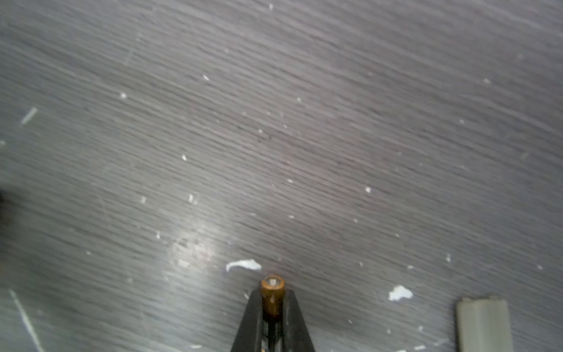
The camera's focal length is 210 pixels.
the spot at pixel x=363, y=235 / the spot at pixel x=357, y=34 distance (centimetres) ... 8.4
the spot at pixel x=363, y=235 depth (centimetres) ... 9.8
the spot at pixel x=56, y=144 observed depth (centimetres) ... 8.7
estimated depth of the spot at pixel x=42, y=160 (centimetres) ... 8.7
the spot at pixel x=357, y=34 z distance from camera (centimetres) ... 9.4
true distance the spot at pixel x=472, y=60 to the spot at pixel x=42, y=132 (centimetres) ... 19.2
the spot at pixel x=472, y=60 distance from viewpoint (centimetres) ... 9.8
